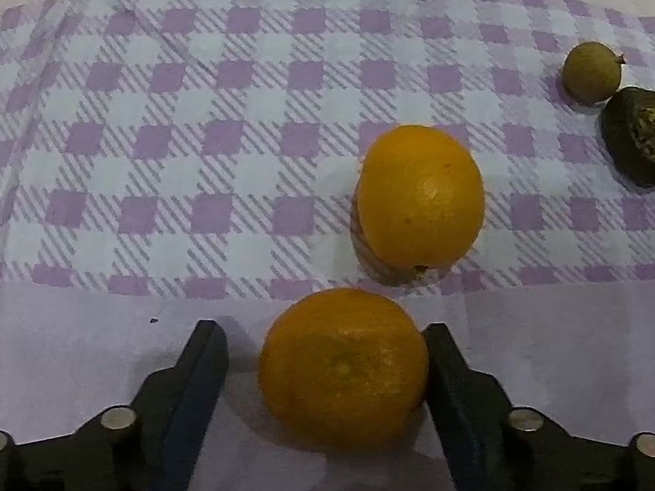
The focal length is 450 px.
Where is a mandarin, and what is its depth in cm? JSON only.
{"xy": [344, 368], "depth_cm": 9.2}
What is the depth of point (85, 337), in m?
0.117
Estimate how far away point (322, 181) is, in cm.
13.8
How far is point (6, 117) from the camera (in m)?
0.148
